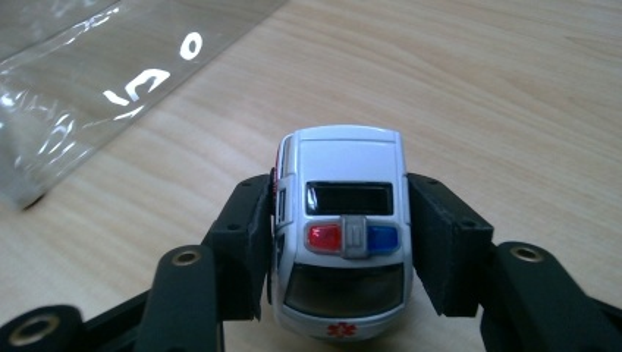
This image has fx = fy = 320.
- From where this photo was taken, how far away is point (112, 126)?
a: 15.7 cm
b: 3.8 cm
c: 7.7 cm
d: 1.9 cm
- a
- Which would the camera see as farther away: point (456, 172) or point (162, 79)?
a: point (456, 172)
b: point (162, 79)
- b
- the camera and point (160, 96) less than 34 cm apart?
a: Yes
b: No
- a
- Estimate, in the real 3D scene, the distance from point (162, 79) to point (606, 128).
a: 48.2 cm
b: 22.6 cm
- b
